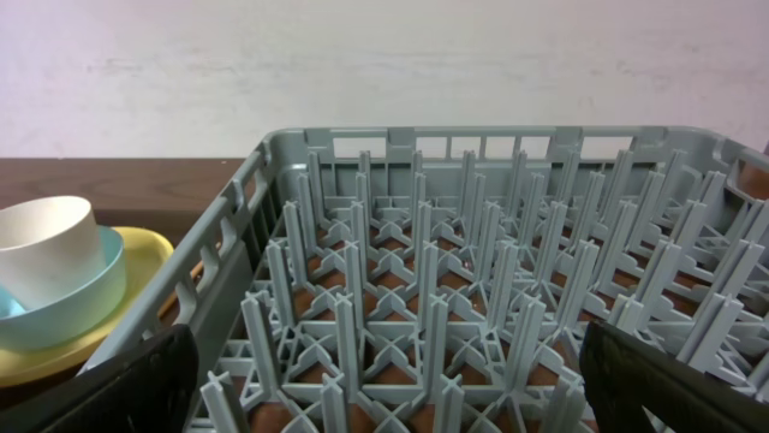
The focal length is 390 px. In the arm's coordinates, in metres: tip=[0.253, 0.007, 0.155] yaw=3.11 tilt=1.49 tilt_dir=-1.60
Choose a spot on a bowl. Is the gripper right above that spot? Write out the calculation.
Bowl: at (39, 328)
Spot straight below the gripper: below the picture
Offset right in the picture ≈ -0.252 m
Offset up in the picture ≈ 0.136 m
Picture right, in the arm's axes = (cos(yaw), sin(yaw)) = (cos(3.11), sin(3.11)) = (-1.000, 0.032)
Picture up, in the arm's axes = (-sin(yaw), cos(yaw)) = (-0.032, -1.000)
Move = offset right × picture right + offset up × picture up = -0.252 × (-1.000, 0.032) + 0.136 × (-0.032, -1.000) = (0.248, -0.144) m
Goal = tip + move = (0.253, 0.007) + (0.248, -0.144) = (0.501, -0.137) m
Distance to move = √(0.248² + (-0.144)²) = 0.287 m
Lined up (within 0.02 m)? 0.287 ≥ 0.02, so no
